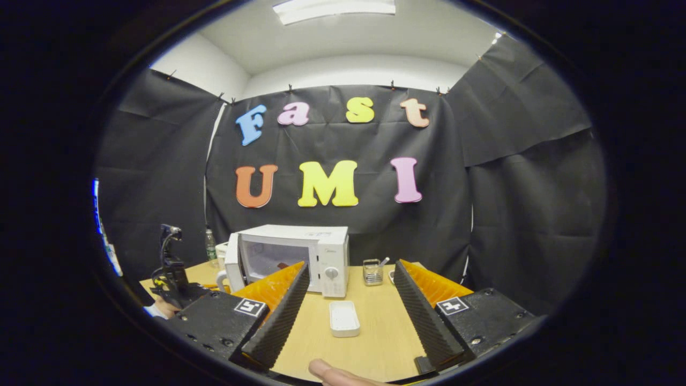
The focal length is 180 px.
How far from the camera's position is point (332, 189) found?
101.1 cm

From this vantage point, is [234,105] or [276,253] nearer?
[276,253]

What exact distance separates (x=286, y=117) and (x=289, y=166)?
1.450 feet

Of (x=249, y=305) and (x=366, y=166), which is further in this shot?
(x=366, y=166)

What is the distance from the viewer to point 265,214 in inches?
39.54

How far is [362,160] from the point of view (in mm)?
1026

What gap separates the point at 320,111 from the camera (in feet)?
3.487

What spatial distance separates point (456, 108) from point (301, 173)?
47.35 inches

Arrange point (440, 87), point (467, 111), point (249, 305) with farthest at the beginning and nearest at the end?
point (440, 87), point (467, 111), point (249, 305)

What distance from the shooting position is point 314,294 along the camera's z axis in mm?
546

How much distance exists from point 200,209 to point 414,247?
1.417 meters

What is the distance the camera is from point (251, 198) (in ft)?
3.301

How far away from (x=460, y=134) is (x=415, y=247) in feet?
2.911

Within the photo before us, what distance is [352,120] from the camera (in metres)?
1.048

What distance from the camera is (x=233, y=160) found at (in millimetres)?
1008

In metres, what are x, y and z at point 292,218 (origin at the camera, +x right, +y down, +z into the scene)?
(-0.319, 0.149, 1.000)

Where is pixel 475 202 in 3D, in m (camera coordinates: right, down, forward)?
(0.767, 0.040, 0.793)
